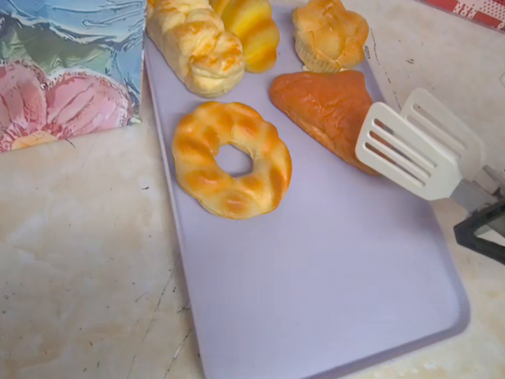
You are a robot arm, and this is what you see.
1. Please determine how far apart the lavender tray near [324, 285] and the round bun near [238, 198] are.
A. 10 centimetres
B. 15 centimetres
A
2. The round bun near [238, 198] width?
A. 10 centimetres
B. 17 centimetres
A
